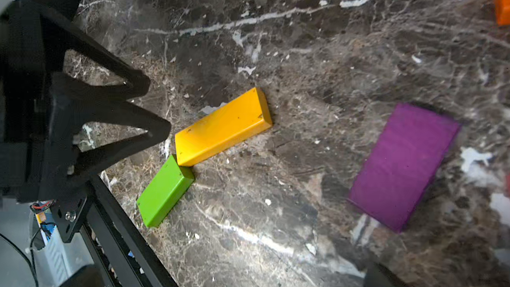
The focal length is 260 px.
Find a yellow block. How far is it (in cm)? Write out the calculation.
Pixel: (237, 121)
Endpoints: (212, 113), (230, 146)
Size in the image = √((230 - 212)² + (146 - 113)²) = 38 px
True size ≈ 3.1 cm
Depth = focal length · true size / size in the image = 260 · 3.1 / 38 = 21.2 cm
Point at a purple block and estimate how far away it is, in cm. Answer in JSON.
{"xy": [397, 172], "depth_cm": 13.5}
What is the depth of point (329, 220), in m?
0.161
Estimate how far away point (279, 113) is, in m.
0.200
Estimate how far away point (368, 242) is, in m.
0.147
